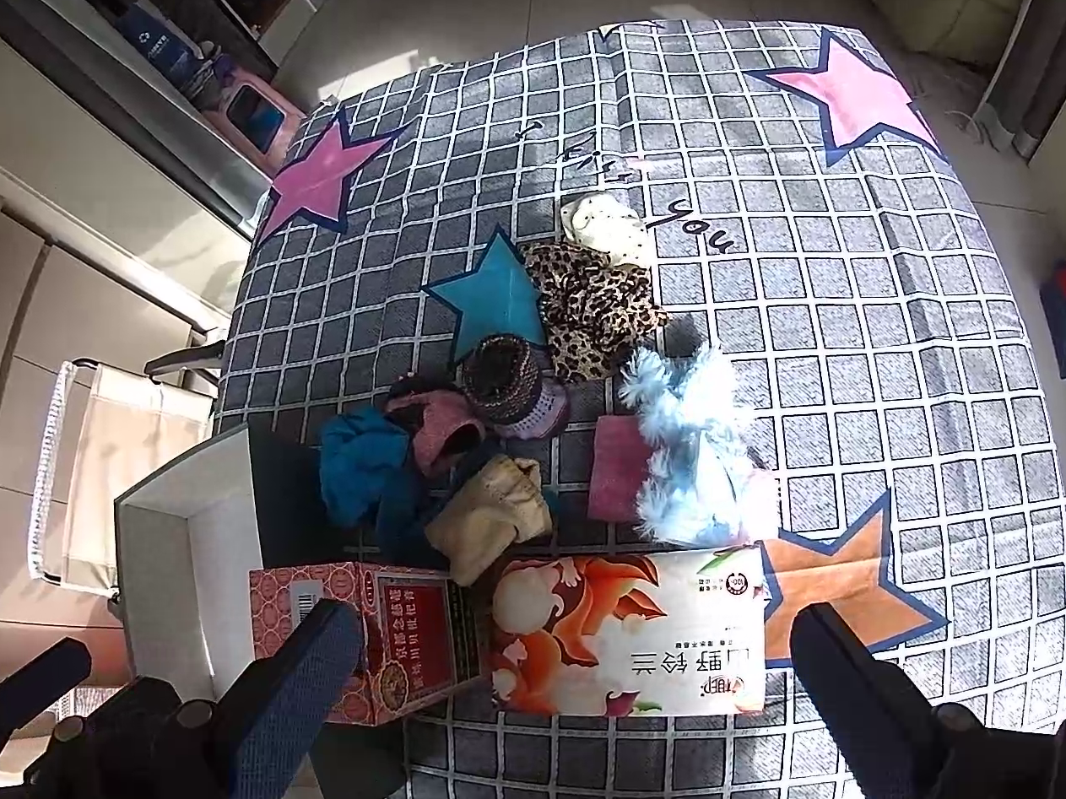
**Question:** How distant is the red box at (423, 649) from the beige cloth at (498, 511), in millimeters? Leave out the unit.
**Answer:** 89

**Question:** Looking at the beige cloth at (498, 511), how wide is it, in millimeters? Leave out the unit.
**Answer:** 46

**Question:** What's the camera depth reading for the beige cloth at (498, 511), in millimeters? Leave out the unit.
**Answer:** 294

